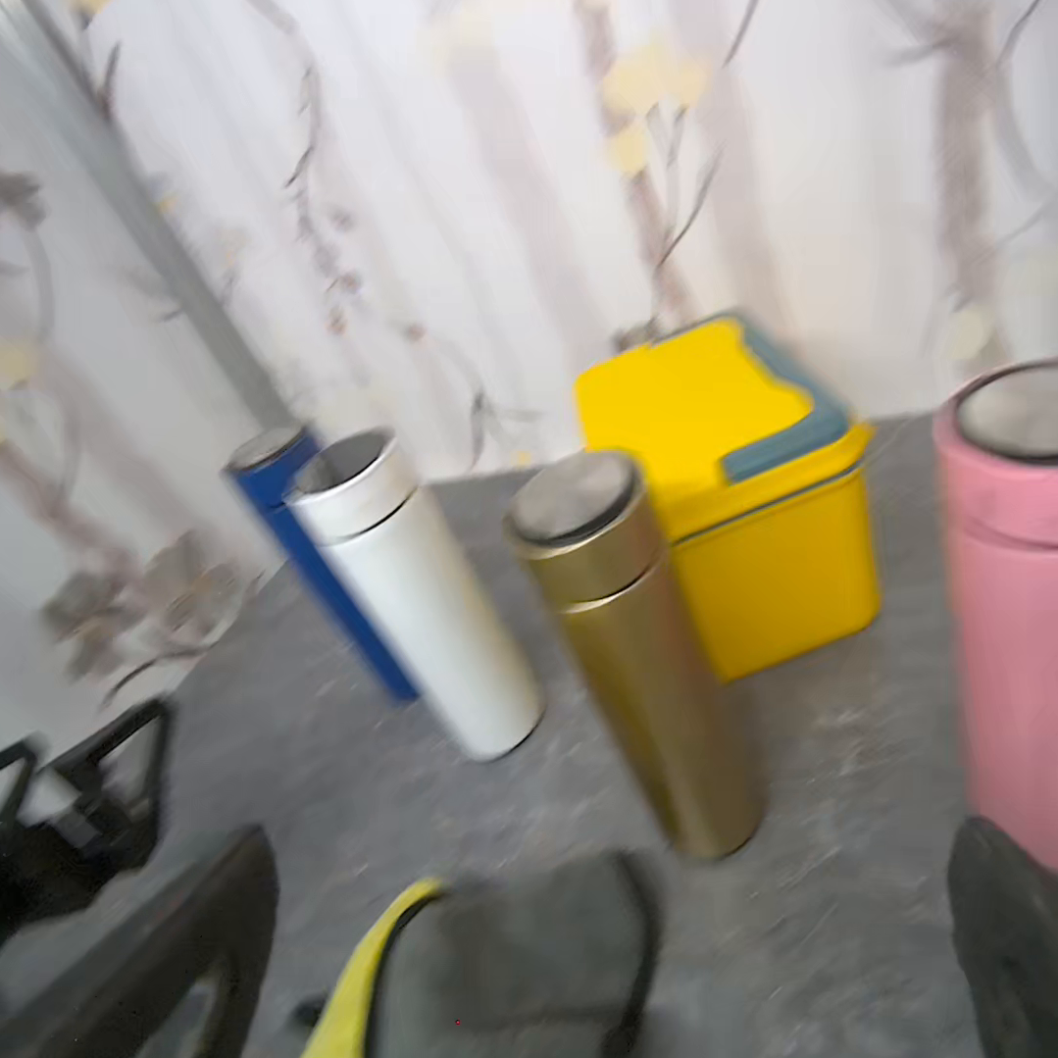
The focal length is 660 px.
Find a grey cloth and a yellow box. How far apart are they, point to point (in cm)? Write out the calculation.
Grey cloth: at (519, 967), depth ≈ 36.0 cm
Yellow box: at (747, 444), depth ≈ 37.8 cm
Gap across the image ≈ 29.6 cm
Depth gap = 37.8 - 36.0 = 1.8 cm
Distance = sqrt(gap across the image^2 + depth gap^2) = sqrt(29.6^2 + 1.8^2) = 29.7 cm
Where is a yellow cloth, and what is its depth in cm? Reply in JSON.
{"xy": [328, 1044], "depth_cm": 31.9}
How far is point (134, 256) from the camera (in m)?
0.734
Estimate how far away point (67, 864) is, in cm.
32.7
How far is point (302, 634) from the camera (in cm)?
70.0
